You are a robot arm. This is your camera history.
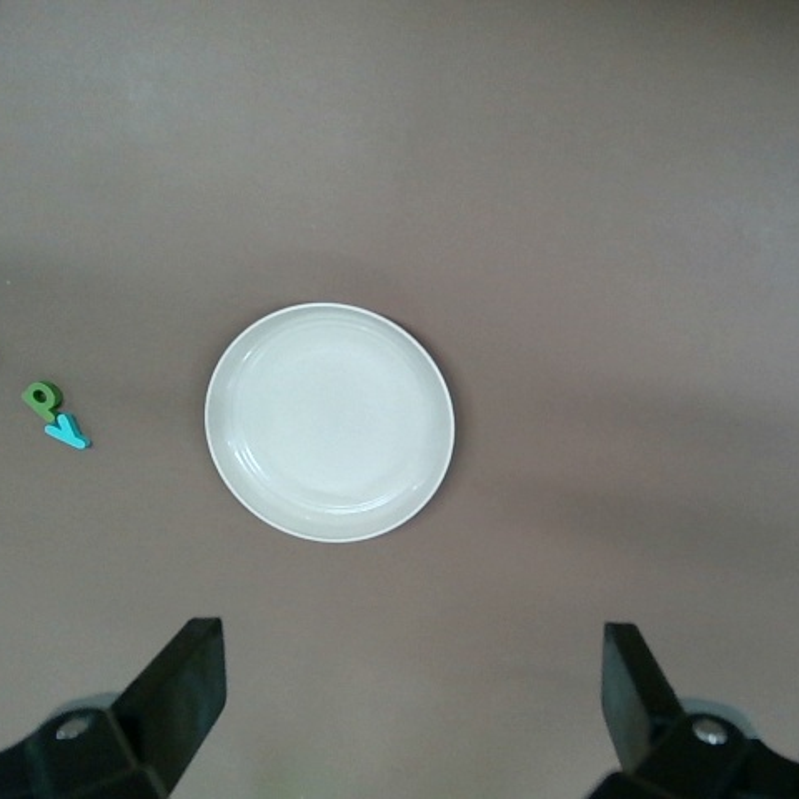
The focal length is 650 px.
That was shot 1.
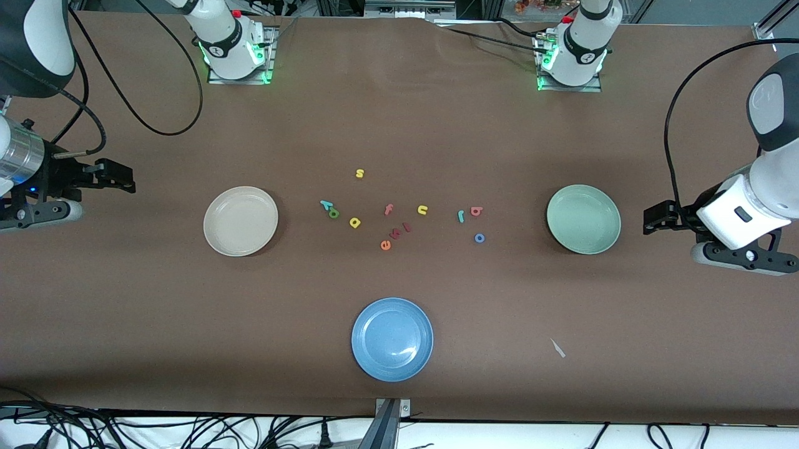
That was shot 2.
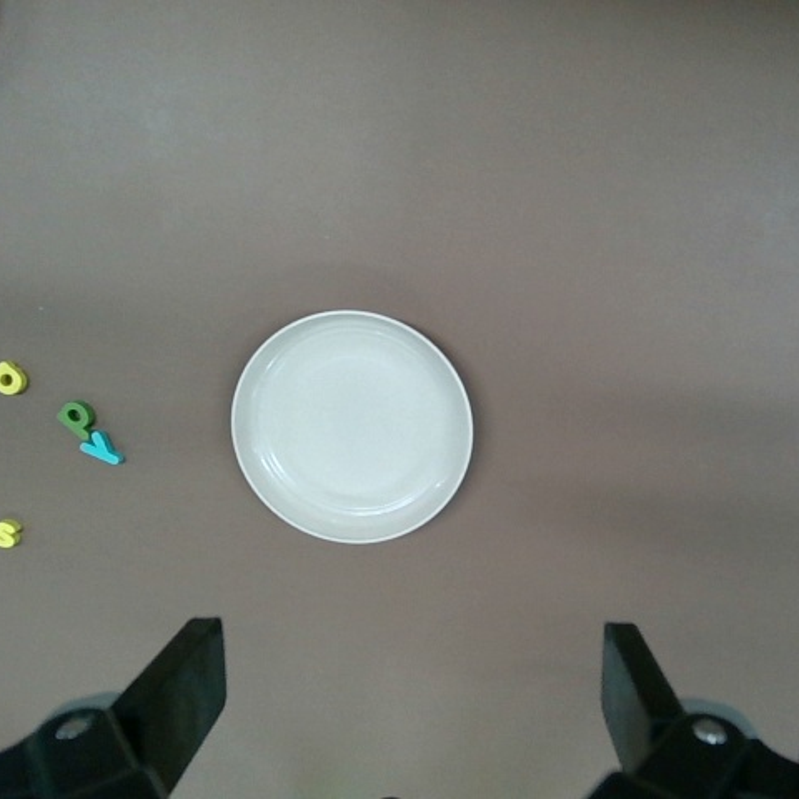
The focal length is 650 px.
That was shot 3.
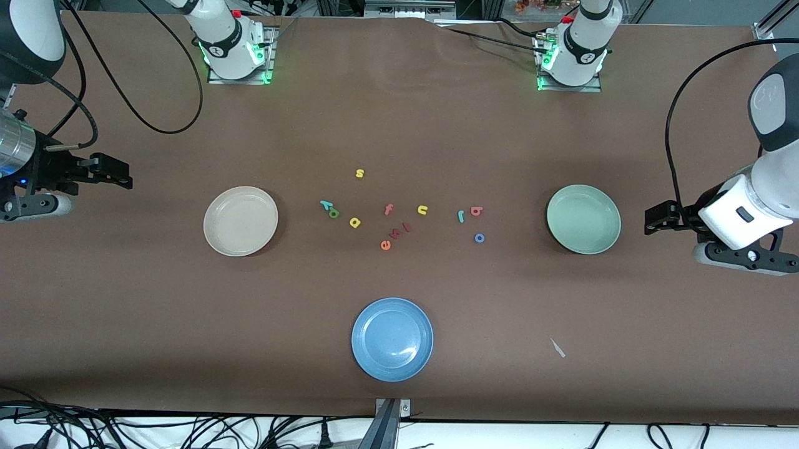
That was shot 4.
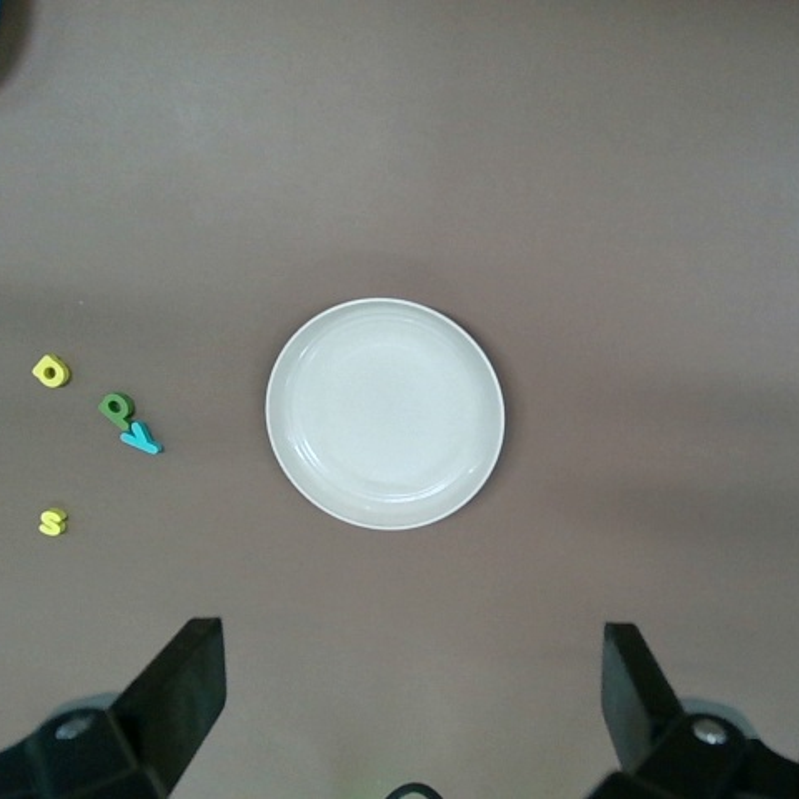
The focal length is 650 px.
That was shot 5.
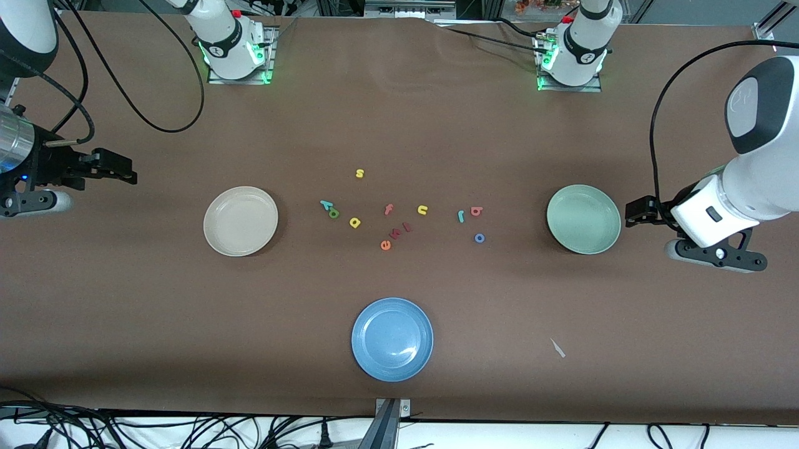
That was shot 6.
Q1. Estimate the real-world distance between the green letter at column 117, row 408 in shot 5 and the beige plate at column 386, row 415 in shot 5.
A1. About 245 mm.

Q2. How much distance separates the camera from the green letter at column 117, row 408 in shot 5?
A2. About 572 mm.

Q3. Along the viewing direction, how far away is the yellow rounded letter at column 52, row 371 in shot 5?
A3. About 567 mm.

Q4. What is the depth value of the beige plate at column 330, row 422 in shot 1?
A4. About 530 mm.

